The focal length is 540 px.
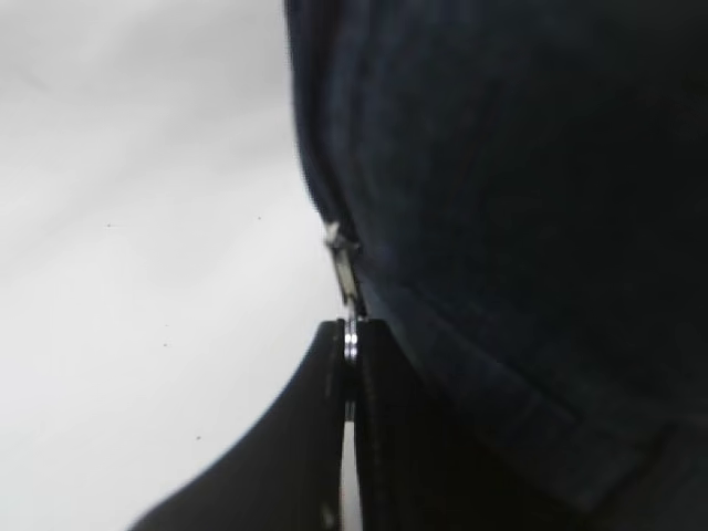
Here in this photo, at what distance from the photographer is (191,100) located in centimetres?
26.6

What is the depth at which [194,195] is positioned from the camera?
231 mm

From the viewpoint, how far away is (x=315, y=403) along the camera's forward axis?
0.084m

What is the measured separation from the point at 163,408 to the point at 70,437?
0.098 ft

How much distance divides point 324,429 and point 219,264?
0.141 m

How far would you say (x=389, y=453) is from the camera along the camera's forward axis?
0.072 m

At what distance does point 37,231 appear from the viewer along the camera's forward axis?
0.741 feet

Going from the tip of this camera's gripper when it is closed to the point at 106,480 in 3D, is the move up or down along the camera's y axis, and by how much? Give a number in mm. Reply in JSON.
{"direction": "down", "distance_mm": 46}

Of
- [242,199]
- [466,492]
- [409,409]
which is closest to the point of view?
[466,492]

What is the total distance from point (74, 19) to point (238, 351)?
0.796ft

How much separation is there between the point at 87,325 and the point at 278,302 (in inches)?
2.74

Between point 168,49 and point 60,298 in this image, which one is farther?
point 168,49

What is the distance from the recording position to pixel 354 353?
0.105 metres

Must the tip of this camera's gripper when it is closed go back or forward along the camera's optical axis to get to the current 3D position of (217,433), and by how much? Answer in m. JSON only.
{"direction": "forward", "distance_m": 0.051}

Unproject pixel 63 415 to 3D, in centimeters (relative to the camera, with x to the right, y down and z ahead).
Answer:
(-9.6, 5.6, 18.0)

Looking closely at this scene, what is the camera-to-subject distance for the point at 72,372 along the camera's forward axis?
18.9cm

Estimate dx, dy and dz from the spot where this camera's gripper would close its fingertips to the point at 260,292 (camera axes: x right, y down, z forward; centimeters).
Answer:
(-3.4, -0.8, 7.9)

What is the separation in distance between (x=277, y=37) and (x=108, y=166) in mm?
112

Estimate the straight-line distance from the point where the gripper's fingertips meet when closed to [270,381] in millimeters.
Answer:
68

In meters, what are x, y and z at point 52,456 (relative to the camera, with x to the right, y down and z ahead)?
(-0.096, 0.066, 0.172)

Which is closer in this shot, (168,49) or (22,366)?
(22,366)

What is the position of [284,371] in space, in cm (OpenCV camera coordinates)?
(-2.4, 4.2, 18.2)

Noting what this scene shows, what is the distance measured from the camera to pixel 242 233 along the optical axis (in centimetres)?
21.7

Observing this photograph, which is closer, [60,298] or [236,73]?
[60,298]

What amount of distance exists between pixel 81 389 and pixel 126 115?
0.138m

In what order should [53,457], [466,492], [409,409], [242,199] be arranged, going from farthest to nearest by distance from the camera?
[242,199] → [53,457] → [409,409] → [466,492]

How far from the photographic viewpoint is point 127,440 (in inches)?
6.83
